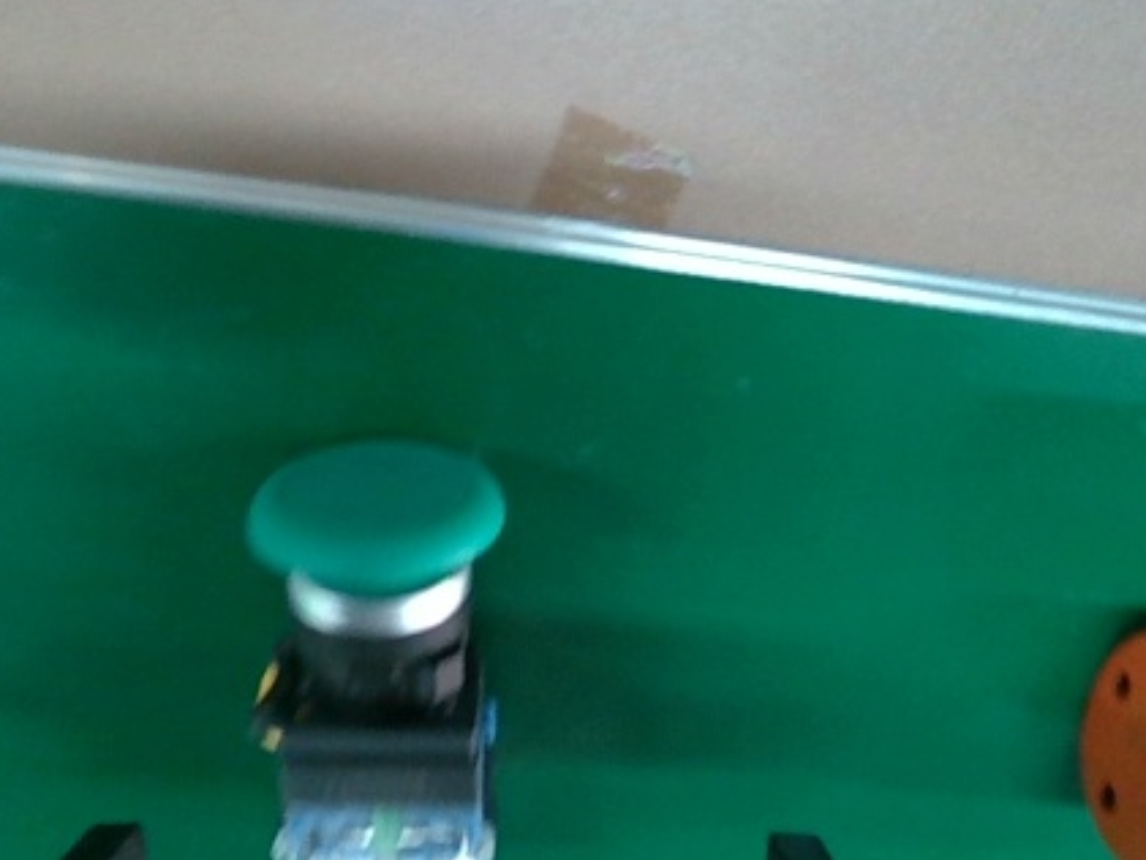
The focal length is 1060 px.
[request] Which way does the green tray seen at column 845, row 513 travel if it's shoved outward, away from the photo's middle, left or right?
[reply] Right
[request] Moving sideways at a steady speed, the green-capped button seen at column 379, row 518 would exit the picture slowest by heading which way, left or right?
[reply] Right
